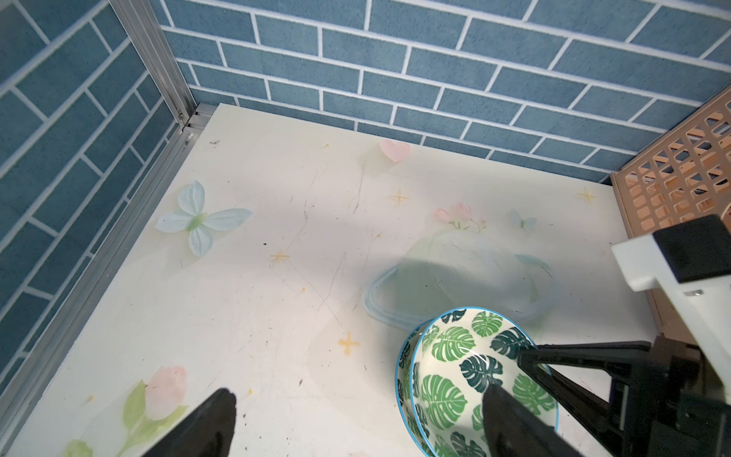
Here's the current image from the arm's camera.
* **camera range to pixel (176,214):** 34.0 cm
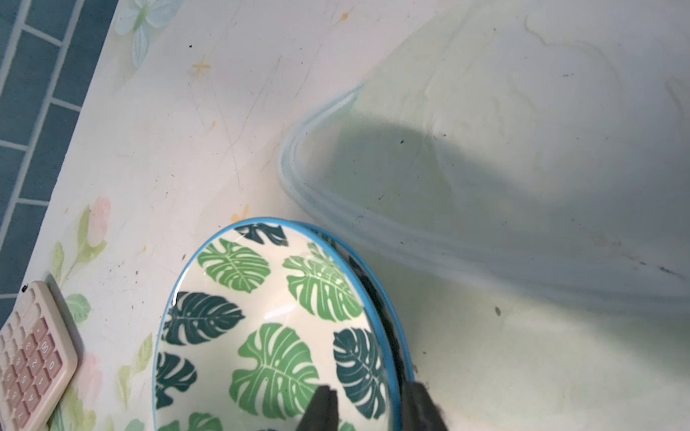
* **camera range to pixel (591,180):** 13.5 cm
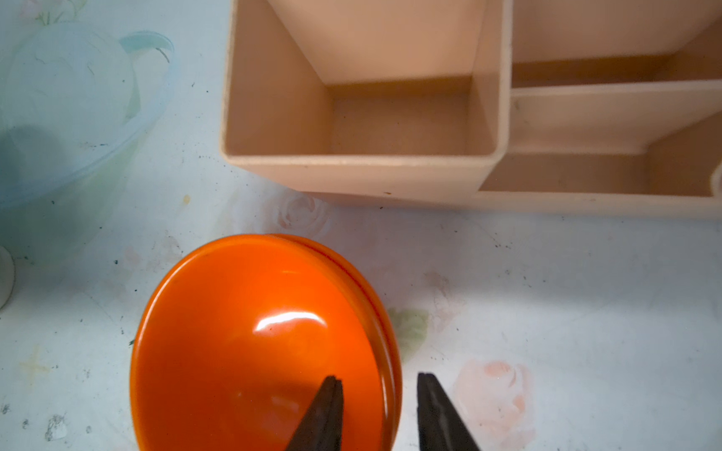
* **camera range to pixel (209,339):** 12.6 cm
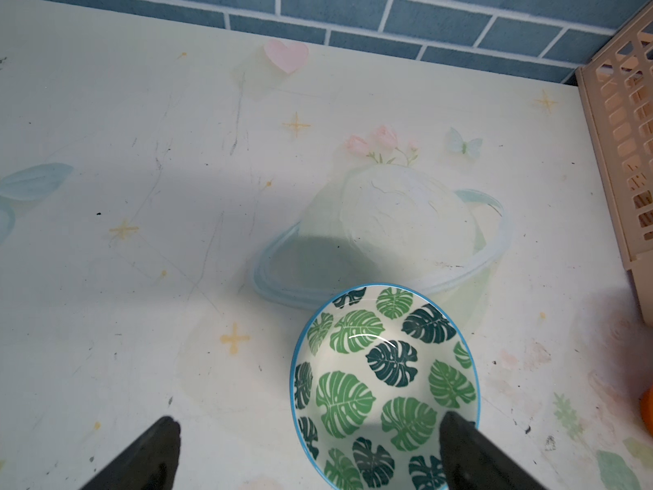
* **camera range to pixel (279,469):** 19.7 cm
